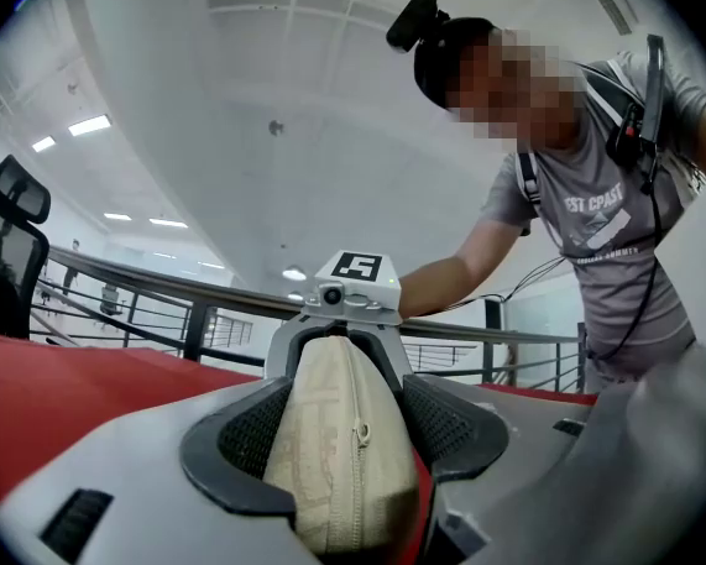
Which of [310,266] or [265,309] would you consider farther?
[310,266]

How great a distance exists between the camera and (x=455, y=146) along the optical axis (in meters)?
2.49

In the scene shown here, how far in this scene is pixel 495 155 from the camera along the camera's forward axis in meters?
2.42

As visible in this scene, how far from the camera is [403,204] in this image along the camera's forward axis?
3.93 metres

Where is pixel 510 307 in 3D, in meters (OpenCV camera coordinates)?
(5.317, 0.800, 5.306)

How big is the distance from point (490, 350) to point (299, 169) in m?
3.81

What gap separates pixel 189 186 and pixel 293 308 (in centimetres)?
292.5

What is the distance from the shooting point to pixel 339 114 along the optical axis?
222.0 cm

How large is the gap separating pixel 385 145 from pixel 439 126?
0.90 meters

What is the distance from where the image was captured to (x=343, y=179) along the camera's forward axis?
341.3 cm

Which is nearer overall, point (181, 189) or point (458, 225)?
point (181, 189)

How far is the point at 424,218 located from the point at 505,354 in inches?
141.05

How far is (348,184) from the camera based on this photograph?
3.53 m

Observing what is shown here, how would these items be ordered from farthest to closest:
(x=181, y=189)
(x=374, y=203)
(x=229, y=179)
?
(x=374, y=203) > (x=229, y=179) > (x=181, y=189)

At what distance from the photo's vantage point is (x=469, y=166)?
2764mm

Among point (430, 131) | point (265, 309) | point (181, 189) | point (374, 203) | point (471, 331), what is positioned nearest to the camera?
point (265, 309)

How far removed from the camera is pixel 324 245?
5369mm

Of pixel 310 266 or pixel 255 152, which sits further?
pixel 310 266

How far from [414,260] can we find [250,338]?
6.70 meters

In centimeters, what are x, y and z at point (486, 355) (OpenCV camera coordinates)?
(87.5, 47.0, 103.7)

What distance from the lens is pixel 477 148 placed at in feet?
7.94

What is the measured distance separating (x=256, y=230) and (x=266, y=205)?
0.93 meters

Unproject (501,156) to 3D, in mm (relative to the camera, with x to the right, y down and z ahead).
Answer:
(2546, -2169, 2402)
